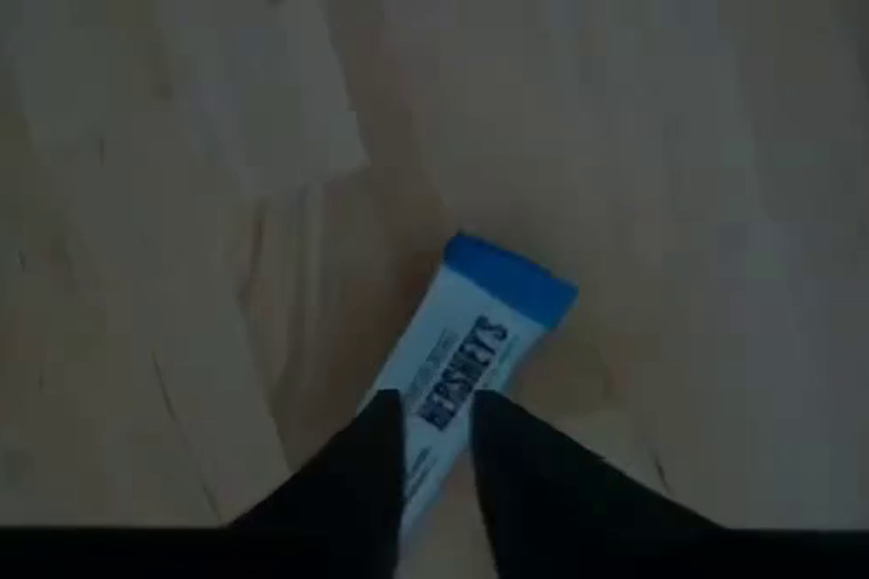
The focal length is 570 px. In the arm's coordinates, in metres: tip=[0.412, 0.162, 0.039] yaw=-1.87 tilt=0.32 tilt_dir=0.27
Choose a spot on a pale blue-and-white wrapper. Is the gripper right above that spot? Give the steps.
Pale blue-and-white wrapper: at (497, 303)
Going straight down, the gripper lands at: (453, 388)
Offset right in the image: about 0.010 m
Offset up in the image: about 0.020 m
Image right, in the arm's axes = (cos(yaw), sin(yaw)) = (cos(-1.87), sin(-1.87)) = (-0.295, -0.956)
Image up, in the arm's axes = (-sin(yaw), cos(yaw)) = (0.956, -0.295)
Move = offset right * image right + offset up * image up = 0.010 * (-0.295, -0.956) + 0.020 * (0.956, -0.295) = (0.016, -0.015) m
Goal = tip + move = (0.412, 0.162) + (0.016, -0.015) = (0.428, 0.147) m
Distance to move = sqrt(0.016^2 + (-0.015)^2) = 0.022 m
Lined up (within 0.02 m)? 0.022 >= 0.02, so no
